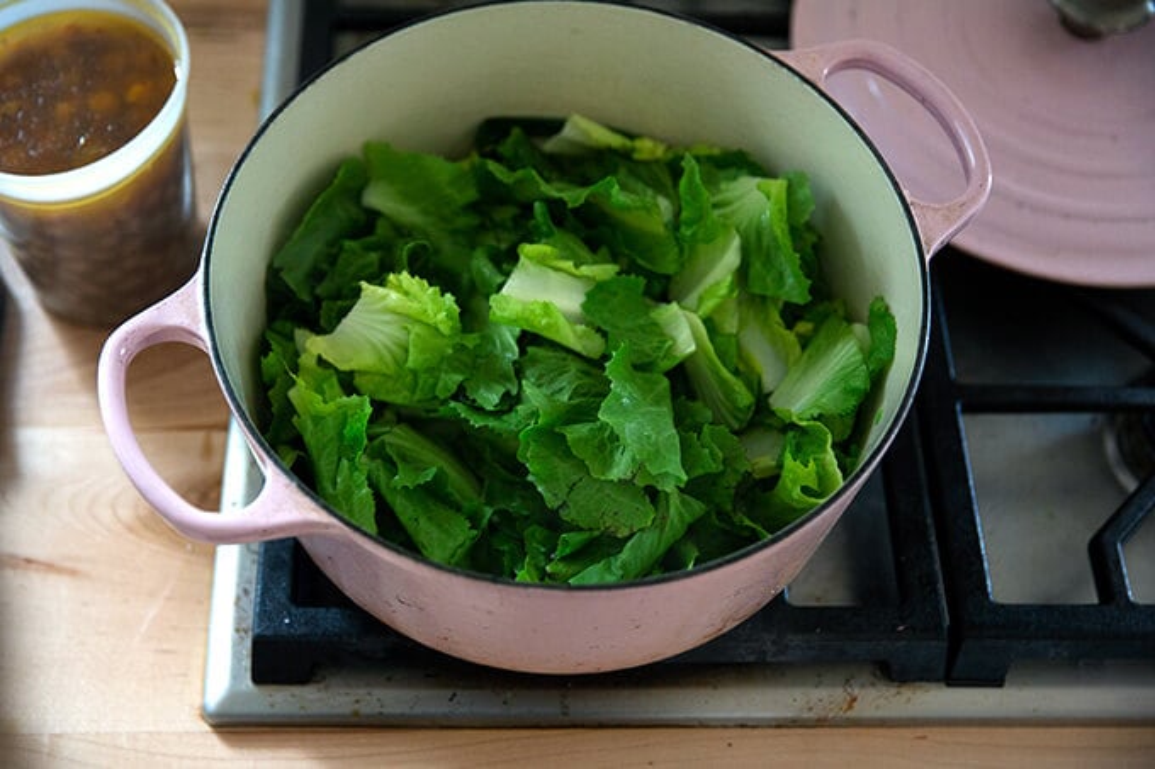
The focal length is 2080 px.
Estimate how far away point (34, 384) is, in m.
0.88
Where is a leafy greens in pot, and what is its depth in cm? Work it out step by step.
Position in the image: (566, 355)
Edge pixels: (265, 335), (882, 370)
Apparent span = sqrt((882 - 265)^2 + (370 - 335)^2) = 618 px
Physical span ≈ 23.8 cm
Distance = focal length * physical span / apparent span = 2080 * 23.8 / 618 = 80.1 cm
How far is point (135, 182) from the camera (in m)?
0.84
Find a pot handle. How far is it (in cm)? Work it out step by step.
Position in the image: (135, 460)
Edge pixels: (121, 325), (247, 538)
Apparent span = sqrt((247 - 121)^2 + (538 - 325)^2) = 247 px
Physical span ≈ 8.3 cm
Distance = focal length * physical span / apparent span = 2080 * 8.3 / 247 = 69.9 cm
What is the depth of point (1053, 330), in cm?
91.9
